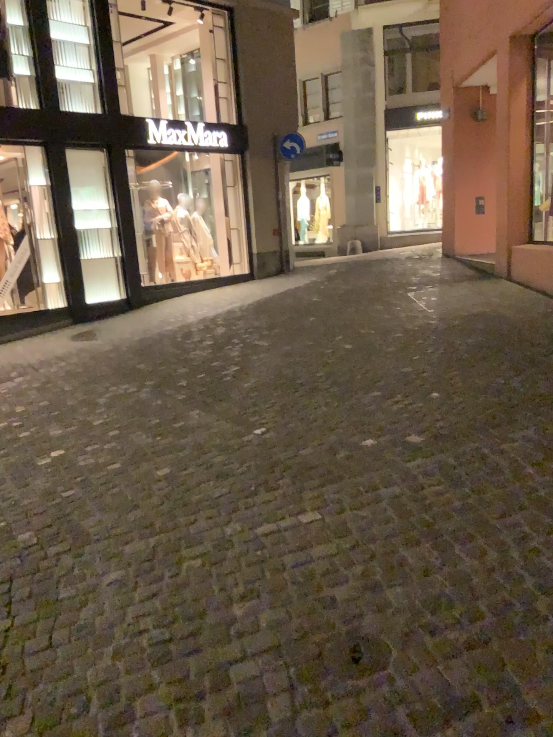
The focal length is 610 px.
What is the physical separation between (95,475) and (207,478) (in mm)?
785

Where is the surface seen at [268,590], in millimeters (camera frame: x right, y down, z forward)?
(-28, 869, 2322)

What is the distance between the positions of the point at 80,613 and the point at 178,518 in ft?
2.46

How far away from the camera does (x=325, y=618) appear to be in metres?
2.10

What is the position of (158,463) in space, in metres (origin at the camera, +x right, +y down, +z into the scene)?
(-0.72, 0.64, 3.79)

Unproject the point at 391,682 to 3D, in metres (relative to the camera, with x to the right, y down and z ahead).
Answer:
(0.34, 0.93, 1.77)

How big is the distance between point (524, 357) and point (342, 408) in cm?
151

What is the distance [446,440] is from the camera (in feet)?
11.2

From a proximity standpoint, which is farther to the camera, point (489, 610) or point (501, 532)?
point (501, 532)

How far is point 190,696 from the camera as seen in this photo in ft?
6.04

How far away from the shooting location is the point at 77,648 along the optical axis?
7.11 feet

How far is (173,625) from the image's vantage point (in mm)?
2205

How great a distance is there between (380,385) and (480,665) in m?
2.79

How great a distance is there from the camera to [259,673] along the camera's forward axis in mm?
1891

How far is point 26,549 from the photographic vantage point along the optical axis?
9.73 feet

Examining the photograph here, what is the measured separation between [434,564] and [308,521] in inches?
26.2

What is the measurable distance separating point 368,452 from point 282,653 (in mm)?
1616

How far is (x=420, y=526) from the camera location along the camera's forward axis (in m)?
2.60

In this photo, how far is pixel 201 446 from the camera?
13.0ft
